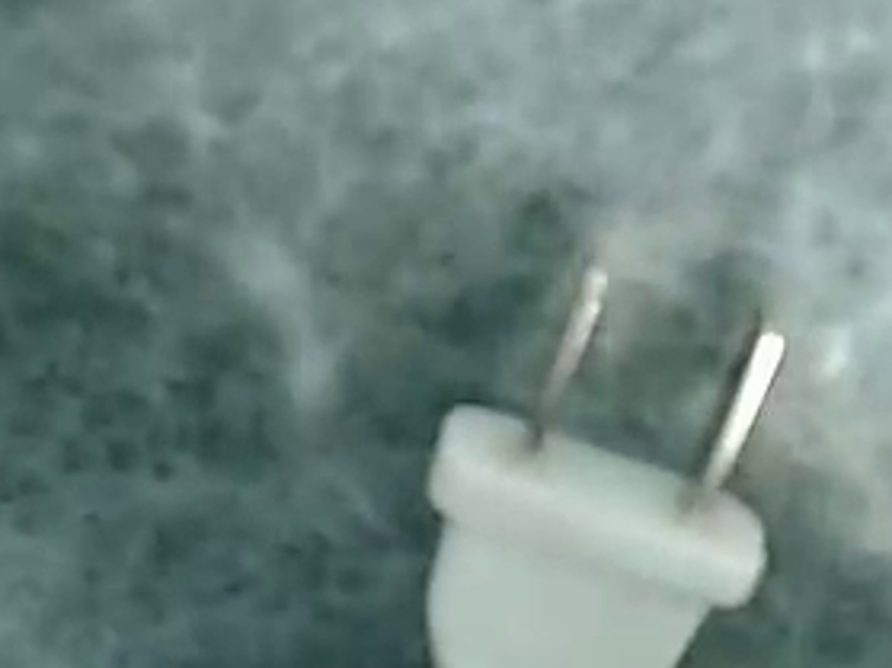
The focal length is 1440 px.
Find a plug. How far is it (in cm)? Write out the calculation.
Location: (586, 560)
Edges: (432, 579), (722, 607)
Apparent span = sqrt((722 - 432)**2 + (607 - 579)**2) = 291 px
Real span ~ 2.3 cm
Distance = focal length * real span / apparent span = 1440 * 2.3 / 291 = 11.4 cm
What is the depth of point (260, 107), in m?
0.108
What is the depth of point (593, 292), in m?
0.110
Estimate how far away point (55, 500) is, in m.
0.119
